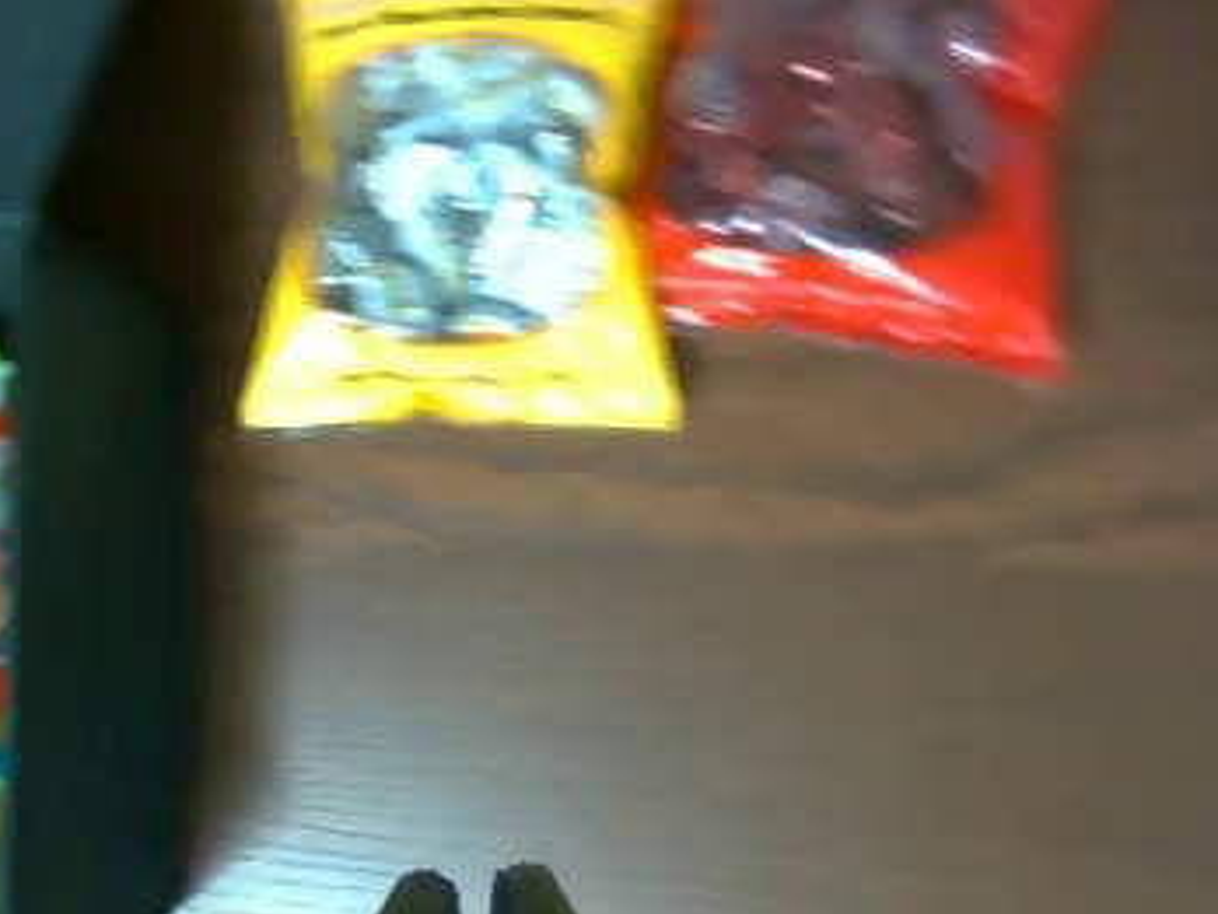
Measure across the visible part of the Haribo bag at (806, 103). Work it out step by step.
Actual size ≈ 8.9 cm
Opposite edges: (669, 83), (1053, 141)
Apparent size = √((1053 - 669)² + (141 - 83)²) = 388 px
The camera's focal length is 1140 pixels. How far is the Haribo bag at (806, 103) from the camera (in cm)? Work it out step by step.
Distance from the camera = focal length · actual size / apparent size = 1140 · 8.9 / 388 = 26.1 cm
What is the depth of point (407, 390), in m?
0.296
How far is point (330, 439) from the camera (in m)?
0.325
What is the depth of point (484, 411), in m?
0.294
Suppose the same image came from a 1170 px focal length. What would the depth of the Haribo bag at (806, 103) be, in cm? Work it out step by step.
Distance from the camera = focal length · actual size / apparent size = 1170 · 8.9 / 388 = 26.8 cm
